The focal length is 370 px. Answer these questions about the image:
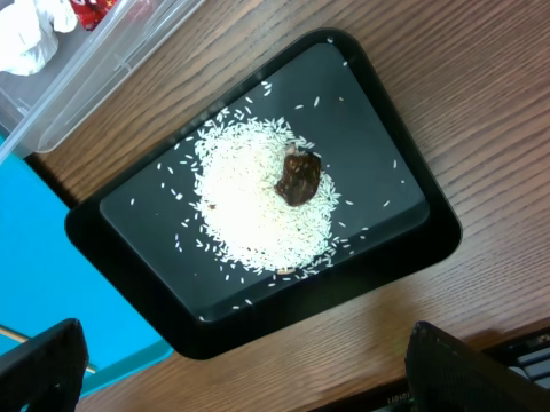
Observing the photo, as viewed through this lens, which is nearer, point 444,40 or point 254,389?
point 444,40

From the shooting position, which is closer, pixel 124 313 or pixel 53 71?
pixel 53 71

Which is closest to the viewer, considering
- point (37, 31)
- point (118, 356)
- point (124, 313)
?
point (37, 31)

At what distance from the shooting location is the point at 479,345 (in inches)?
14.42

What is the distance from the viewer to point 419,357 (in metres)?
0.092

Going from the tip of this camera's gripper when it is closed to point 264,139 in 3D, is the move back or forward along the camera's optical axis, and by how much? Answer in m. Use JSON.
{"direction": "forward", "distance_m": 0.196}

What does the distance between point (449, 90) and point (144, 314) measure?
1.016 ft

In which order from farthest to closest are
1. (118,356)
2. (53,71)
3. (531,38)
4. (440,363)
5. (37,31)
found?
(118,356) > (53,71) > (531,38) > (37,31) > (440,363)

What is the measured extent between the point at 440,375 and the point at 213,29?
0.255 meters

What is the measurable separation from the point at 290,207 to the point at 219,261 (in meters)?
0.089

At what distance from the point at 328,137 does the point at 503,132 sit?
123mm

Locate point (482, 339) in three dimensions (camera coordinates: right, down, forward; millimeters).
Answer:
(194, 125, 364)

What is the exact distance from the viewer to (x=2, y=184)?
1.087 ft

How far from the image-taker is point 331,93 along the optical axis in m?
0.273

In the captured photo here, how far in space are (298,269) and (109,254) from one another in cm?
17.4

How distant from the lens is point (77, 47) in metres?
0.267

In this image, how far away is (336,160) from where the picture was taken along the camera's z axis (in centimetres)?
29.5

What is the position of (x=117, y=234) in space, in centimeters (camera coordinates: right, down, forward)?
(-15.0, 2.7, 34.2)

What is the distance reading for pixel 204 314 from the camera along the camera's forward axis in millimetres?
380

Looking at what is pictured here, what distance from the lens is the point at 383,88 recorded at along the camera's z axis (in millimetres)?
262

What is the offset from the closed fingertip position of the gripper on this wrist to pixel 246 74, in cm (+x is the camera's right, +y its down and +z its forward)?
(-1.3, -13.2, 18.0)

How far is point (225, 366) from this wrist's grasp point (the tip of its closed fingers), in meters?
0.360

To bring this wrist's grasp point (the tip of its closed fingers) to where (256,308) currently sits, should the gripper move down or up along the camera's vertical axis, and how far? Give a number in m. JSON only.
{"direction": "down", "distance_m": 0.066}

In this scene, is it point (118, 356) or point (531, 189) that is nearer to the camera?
point (531, 189)

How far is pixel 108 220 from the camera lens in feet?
1.105

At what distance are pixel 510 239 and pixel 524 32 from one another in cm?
15.6

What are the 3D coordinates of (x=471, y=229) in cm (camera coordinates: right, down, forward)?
(15.9, 1.9, 31.4)
